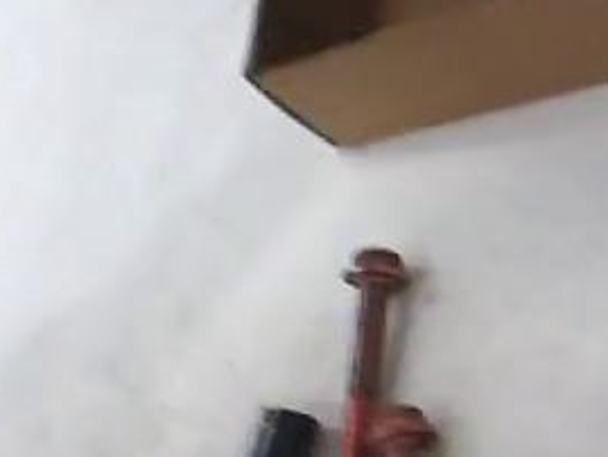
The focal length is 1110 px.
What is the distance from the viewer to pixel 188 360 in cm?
42.2

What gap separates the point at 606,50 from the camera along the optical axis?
1.064 ft

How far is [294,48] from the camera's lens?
389 mm

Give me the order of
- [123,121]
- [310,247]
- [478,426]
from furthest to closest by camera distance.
[123,121], [310,247], [478,426]

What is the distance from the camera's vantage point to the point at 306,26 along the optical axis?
1.299ft

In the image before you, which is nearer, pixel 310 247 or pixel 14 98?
pixel 310 247

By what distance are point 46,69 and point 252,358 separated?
10.91 inches

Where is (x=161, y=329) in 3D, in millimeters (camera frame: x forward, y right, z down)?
(445, -56, 40)

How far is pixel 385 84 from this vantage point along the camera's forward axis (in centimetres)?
36.5

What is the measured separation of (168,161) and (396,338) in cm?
18.3

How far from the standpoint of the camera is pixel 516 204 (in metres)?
0.343

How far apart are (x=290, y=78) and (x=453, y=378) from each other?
116 mm

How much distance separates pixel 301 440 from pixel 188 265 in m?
0.122

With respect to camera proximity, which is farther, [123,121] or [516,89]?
[123,121]

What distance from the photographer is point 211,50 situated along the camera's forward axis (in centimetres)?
51.2

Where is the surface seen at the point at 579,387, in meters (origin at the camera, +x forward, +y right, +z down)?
(0.295, 0.075, 0.043)

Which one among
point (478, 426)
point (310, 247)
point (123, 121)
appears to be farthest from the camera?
point (123, 121)

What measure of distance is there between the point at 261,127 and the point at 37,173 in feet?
0.525

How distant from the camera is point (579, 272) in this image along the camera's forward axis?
314mm

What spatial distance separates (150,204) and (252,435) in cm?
14.8

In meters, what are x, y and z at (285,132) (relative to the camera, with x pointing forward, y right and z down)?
(0.450, -0.007, -0.038)

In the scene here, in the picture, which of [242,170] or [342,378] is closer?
[342,378]

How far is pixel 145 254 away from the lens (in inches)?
18.81
